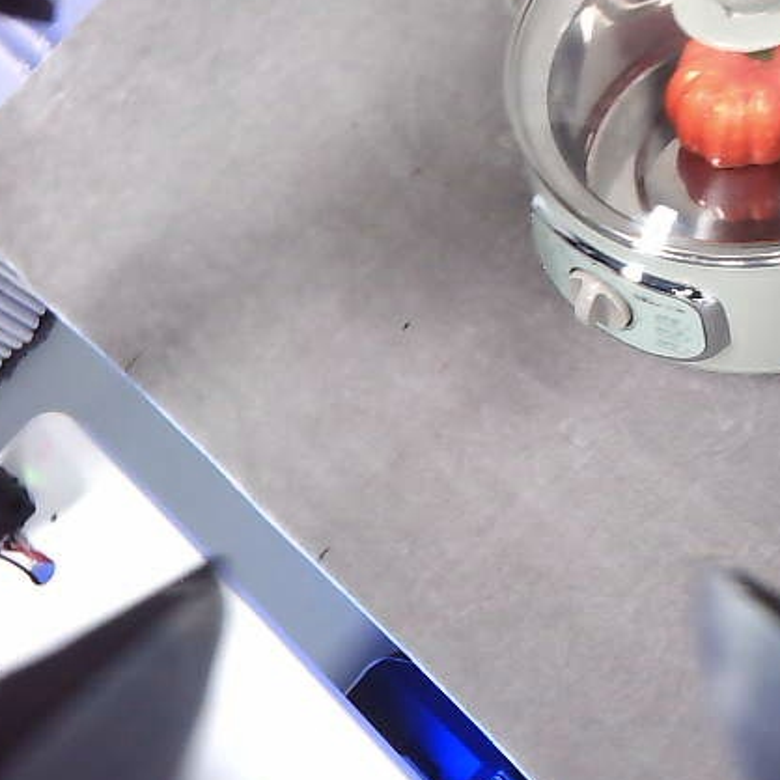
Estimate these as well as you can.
[request] Along the gripper frame's vertical axis, how far is the orange pumpkin at (747, 101) from where the gripper points?
a) up by 0.066 m b) down by 0.066 m
[reply] a)
[request] Straight-line distance, gripper fingertips to the pot at (747, 277)?
a) 0.414 m b) 0.275 m
[reply] b)
[request] Would moving the gripper 0.2 m in its pointing direction leave it still before the orange pumpkin at (747, 101)?
a) No b) Yes
[reply] b)
[request] From the wrist camera view, is the orange pumpkin at (747, 101) on the gripper's left side?
a) Yes b) No
[reply] b)
